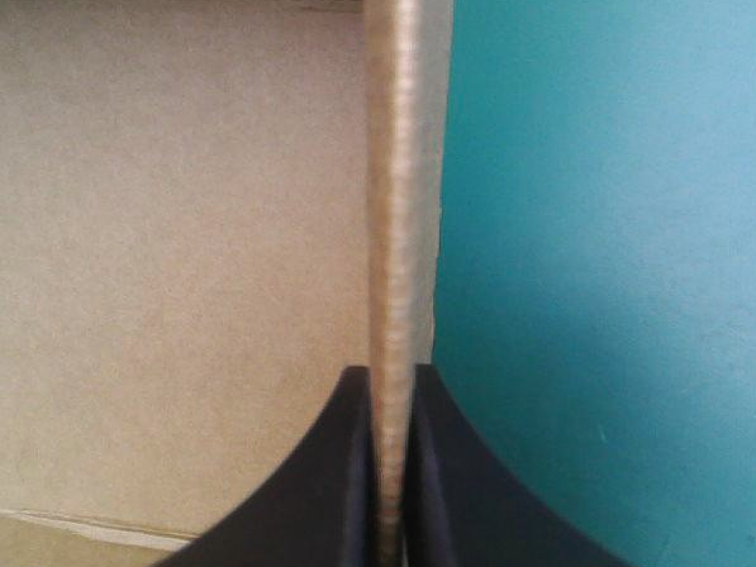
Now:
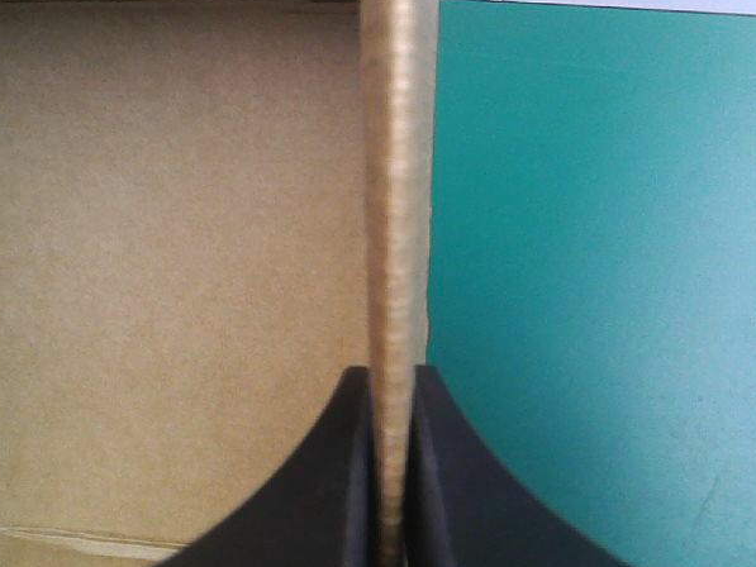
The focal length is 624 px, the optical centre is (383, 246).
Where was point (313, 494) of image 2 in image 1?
on the gripper
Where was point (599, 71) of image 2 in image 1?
out of view
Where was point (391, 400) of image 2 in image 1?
moved
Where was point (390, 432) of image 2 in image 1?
moved
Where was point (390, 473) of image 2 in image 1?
moved
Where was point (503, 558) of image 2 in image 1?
on the gripper
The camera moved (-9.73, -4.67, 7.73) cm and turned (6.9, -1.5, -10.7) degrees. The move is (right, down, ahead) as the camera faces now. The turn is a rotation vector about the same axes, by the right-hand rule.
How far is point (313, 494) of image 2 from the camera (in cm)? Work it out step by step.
Same point in image 1: it moves with the camera, so can't triangulate
Estimated depth ~ 7.6 cm
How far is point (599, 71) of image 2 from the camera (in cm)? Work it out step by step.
Same point in image 1: out of view, so can't triangulate
Estimated depth ~ 43.4 cm
